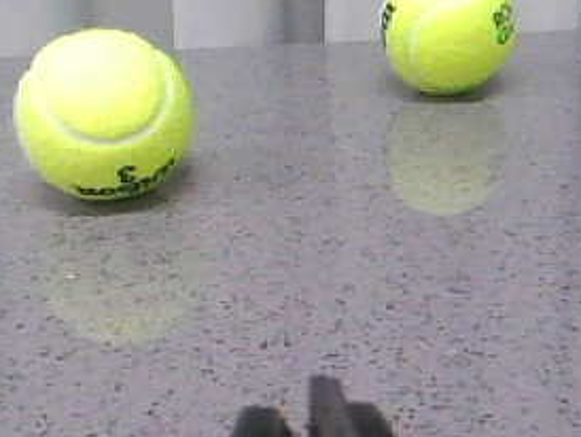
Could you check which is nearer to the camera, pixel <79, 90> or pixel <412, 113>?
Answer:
Pixel <79, 90>.
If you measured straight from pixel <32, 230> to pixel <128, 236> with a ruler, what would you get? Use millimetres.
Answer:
38 mm.
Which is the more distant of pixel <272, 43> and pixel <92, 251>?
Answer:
Pixel <272, 43>.
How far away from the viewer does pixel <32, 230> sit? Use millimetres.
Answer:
393 mm.
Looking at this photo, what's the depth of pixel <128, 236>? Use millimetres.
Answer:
384 mm.
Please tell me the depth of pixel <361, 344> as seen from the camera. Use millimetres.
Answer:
303 mm.
